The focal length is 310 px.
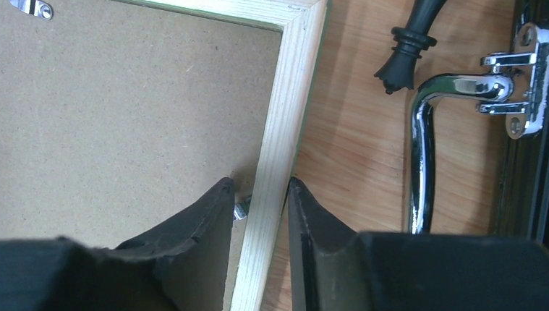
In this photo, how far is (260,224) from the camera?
15.5cm

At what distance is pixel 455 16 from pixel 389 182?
0.075 metres

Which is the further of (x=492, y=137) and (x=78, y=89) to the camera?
(x=78, y=89)

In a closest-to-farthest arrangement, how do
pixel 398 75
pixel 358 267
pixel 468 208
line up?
pixel 358 267
pixel 398 75
pixel 468 208

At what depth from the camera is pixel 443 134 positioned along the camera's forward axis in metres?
0.137

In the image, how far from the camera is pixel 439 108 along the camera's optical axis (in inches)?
5.30

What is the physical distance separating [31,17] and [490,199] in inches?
9.34

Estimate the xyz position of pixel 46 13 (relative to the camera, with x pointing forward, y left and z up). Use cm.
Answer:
(14.8, 11.2, 7.0)

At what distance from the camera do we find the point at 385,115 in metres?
0.140

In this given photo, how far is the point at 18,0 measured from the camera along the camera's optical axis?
0.147m

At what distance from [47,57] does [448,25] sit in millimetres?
190

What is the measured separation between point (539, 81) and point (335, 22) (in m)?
0.076

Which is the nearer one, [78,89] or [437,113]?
[437,113]

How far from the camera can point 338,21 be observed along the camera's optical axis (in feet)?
0.435

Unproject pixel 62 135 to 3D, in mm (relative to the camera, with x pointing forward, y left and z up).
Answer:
(164, 114, 11)

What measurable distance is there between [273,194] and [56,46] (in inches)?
5.19

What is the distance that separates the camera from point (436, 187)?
14.4 cm

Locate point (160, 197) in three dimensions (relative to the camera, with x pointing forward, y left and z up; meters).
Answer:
(0.164, 0.060, -0.022)

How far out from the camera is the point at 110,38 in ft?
0.480

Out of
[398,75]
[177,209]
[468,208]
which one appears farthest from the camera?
[177,209]

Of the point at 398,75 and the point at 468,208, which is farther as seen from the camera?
the point at 468,208

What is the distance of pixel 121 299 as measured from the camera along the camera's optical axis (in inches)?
1.77

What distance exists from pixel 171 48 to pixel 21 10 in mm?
81
